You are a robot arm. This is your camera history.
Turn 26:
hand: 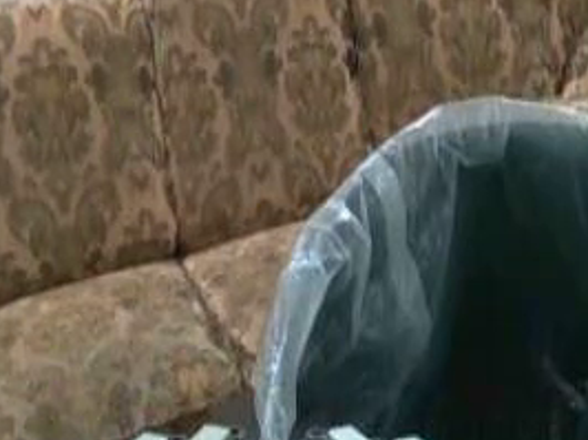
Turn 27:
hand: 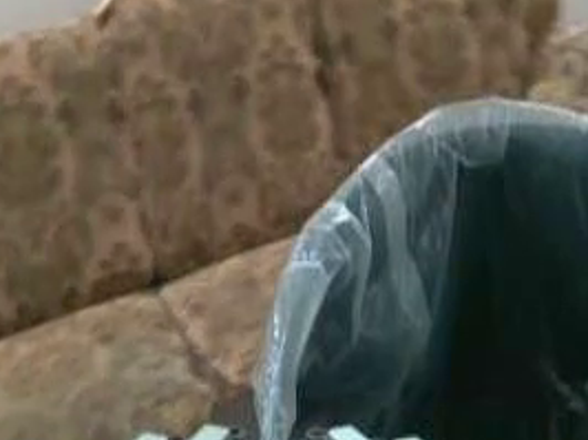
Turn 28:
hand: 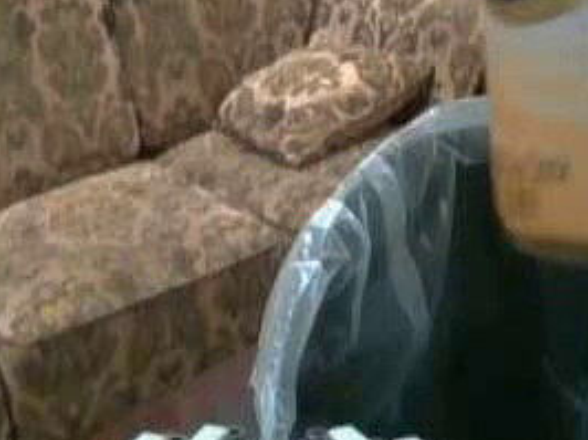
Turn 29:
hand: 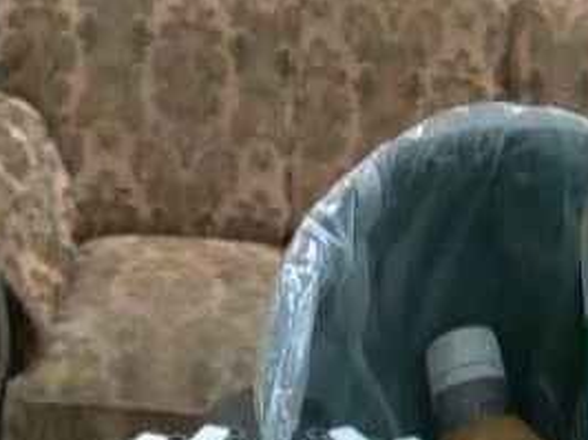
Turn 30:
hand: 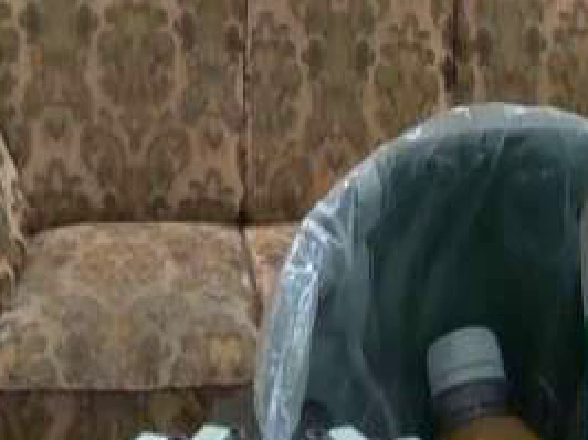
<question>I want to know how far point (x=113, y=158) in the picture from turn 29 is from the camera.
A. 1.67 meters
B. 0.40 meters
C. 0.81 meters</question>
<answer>A.</answer>
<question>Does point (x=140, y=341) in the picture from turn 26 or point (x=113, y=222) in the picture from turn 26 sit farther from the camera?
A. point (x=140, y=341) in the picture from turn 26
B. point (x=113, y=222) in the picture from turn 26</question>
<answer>B.</answer>
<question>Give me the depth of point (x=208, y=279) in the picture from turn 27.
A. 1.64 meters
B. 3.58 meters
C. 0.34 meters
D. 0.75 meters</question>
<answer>A.</answer>
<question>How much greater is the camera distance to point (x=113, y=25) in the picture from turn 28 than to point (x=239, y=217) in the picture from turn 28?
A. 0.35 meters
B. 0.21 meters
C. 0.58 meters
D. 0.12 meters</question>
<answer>A.</answer>
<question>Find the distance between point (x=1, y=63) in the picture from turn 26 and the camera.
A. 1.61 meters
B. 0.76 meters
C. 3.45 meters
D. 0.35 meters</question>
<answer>A.</answer>
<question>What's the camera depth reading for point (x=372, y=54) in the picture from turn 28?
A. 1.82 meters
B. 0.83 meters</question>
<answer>A.</answer>
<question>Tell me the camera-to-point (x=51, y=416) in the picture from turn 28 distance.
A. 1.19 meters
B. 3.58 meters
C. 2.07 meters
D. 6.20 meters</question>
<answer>A.</answer>
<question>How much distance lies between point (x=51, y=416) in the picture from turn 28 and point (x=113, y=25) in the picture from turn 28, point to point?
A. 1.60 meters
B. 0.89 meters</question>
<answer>B.</answer>
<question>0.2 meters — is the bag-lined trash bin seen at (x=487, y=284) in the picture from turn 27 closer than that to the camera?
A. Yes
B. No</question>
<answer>B.</answer>
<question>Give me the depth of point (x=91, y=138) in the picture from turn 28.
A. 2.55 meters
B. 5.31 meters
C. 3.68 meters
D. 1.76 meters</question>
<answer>D.</answer>
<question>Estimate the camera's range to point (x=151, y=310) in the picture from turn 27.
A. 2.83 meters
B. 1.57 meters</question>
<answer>B.</answer>
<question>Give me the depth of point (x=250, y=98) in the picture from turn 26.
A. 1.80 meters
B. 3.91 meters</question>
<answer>A.</answer>
